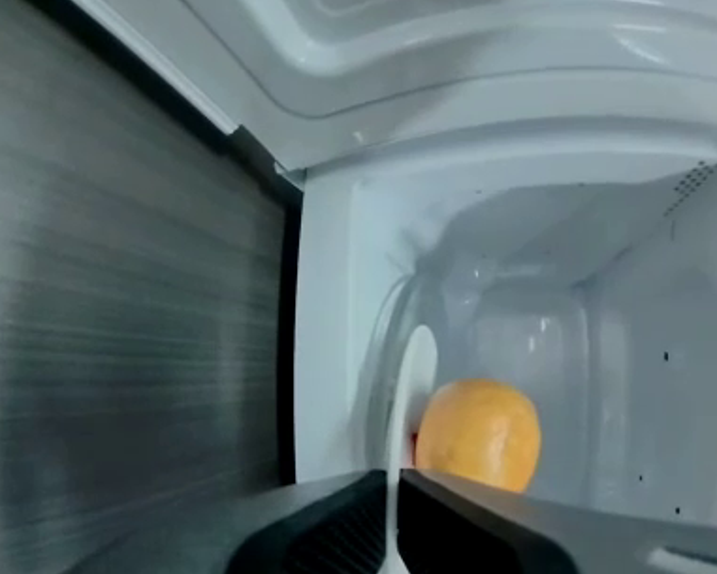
What depth does the camera see the orange seen at (478, 433) at (cm)? 10.4
Estimate the distance from the camera to the spot at (633, 446). Use cm. 15.4
Find the real distance, not the image one, between the orange seen at (478, 433) and the spot at (332, 384). Use cm. 6.7
What's the camera's distance to the spot at (332, 384) (cm)? 11.3
